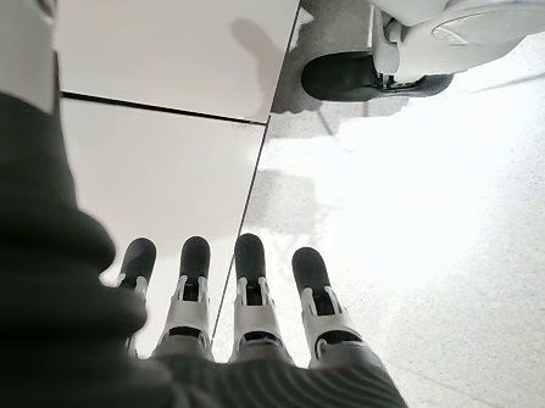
For this photo, is the floor located at (478,257) or the point at (216,190) closer to the camera?
A. the point at (216,190)
B. the floor located at (478,257)
A.
The point at (296,91) and the point at (256,23): which one is nearer to the camera?
A. the point at (256,23)
B. the point at (296,91)
A.
What is the direct line distance between the floor located at (478,257) and the point at (296,91)?
A. 344 mm
B. 203 mm
C. 580 mm
A.
the point at (293,143) further than 1000 mm from cam
A. Yes
B. No
B.
In this picture, how far from the camera is the point at (254,79)?
A. 447 mm
B. 832 mm
C. 240 mm
D. 129 mm
A.
Range to the point at (505,91)?
A. 283 mm
B. 1087 mm
C. 2130 mm
D. 555 mm
D.
